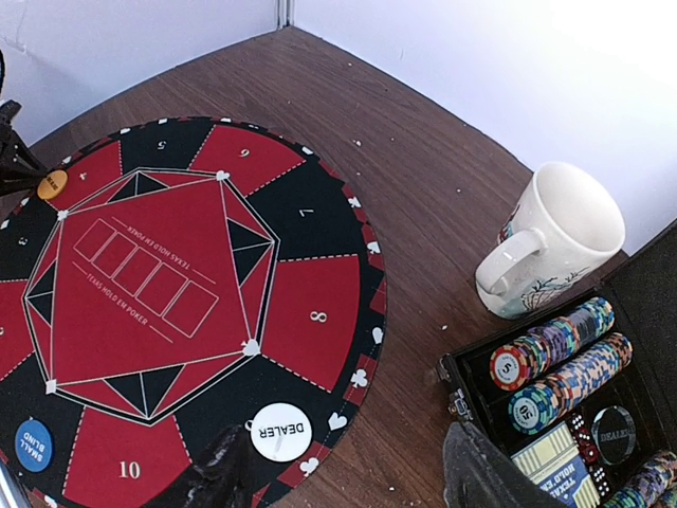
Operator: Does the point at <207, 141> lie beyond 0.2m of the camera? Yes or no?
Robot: Yes.
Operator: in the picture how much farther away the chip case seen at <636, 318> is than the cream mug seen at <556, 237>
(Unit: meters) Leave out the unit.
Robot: 0.068
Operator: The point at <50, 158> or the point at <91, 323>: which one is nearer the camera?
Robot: point at <91, 323>
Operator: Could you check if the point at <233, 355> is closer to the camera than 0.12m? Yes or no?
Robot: No.
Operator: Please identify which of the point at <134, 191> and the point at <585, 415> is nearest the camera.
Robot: point at <585, 415>
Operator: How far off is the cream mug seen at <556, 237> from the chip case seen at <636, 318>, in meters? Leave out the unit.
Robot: 0.191
